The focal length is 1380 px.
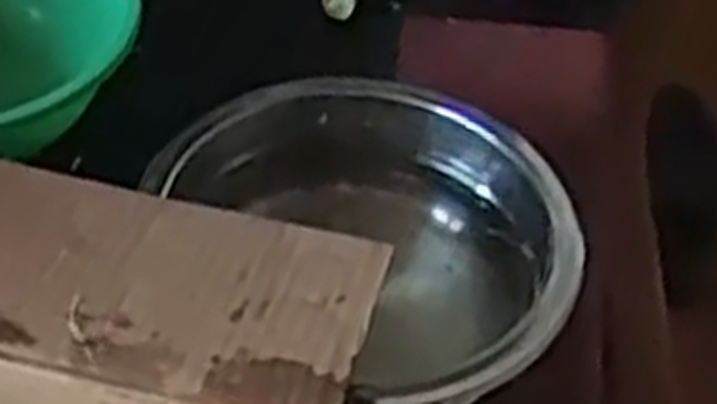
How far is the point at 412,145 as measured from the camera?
779 millimetres

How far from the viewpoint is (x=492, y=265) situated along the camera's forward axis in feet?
2.460

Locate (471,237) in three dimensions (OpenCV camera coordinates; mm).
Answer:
(61, 19, 754)

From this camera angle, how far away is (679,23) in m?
1.244

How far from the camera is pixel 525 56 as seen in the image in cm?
96.7

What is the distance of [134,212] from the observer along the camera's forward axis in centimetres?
63.7

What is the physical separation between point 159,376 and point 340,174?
25.2cm

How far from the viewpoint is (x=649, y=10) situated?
124.4cm

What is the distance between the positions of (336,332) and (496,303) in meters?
0.193

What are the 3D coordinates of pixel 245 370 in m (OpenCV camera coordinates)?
(-0.047, 0.069, 0.569)

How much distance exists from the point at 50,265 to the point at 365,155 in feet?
0.747

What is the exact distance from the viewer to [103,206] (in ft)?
2.098

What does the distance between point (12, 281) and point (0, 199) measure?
5.3 cm

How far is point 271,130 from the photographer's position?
775 millimetres

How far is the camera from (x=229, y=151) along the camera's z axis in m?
0.775

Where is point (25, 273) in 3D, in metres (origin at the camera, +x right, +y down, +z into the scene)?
(-0.147, 0.031, 0.606)
